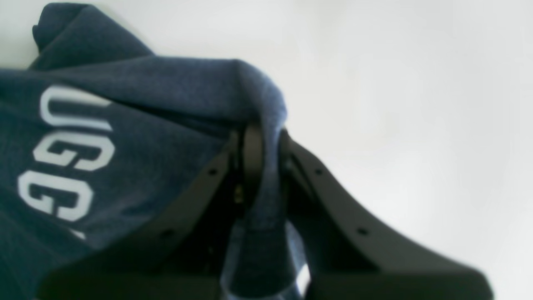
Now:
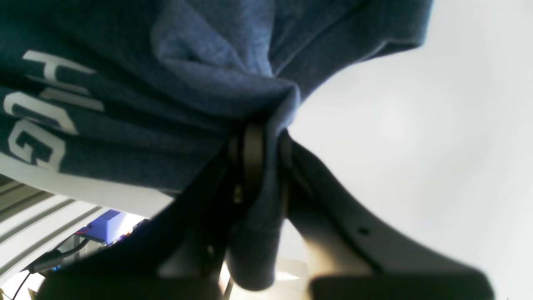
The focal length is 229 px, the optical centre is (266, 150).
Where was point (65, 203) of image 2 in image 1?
out of view
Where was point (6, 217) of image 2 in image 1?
out of view
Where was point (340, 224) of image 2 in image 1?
on the gripper
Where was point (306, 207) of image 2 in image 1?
on the gripper
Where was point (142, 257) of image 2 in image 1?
on the gripper
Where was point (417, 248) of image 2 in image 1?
on the gripper
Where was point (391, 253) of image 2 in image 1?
on the gripper
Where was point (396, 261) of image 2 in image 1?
on the gripper
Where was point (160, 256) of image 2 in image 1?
on the gripper
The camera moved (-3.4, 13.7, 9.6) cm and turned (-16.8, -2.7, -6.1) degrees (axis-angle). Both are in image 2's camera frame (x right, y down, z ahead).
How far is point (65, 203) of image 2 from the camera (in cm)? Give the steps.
In image 1: out of view, so can't triangulate
Depth by eye ≈ 25.1 cm
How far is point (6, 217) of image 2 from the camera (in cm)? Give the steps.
In image 1: out of view, so can't triangulate
Depth by eye ≈ 19.8 cm
